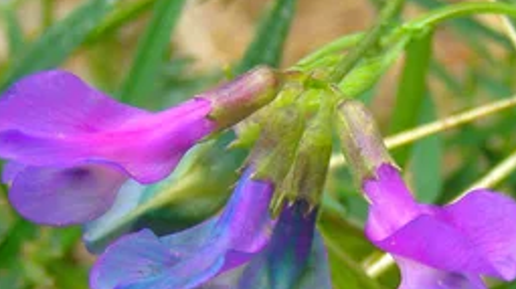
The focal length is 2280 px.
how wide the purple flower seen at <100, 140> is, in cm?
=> ~1.0cm
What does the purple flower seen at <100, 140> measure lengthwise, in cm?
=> ~2.2cm
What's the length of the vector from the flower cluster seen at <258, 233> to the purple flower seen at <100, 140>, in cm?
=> ~1.4cm
